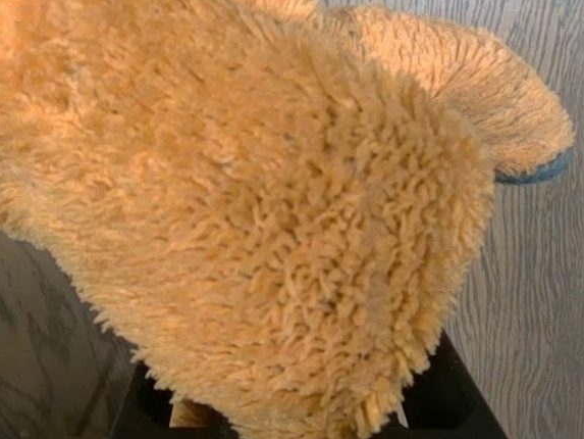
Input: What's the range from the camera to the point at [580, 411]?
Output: 57.2 centimetres or so.
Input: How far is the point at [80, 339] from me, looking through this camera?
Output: The depth is 49.9 centimetres.
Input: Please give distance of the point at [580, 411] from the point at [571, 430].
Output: I get 2.0 centimetres.
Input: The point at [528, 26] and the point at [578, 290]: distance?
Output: It comes to 20.7 centimetres.
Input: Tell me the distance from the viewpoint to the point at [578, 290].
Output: Approximately 52.7 centimetres.
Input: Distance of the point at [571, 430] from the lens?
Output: 57.9 centimetres.
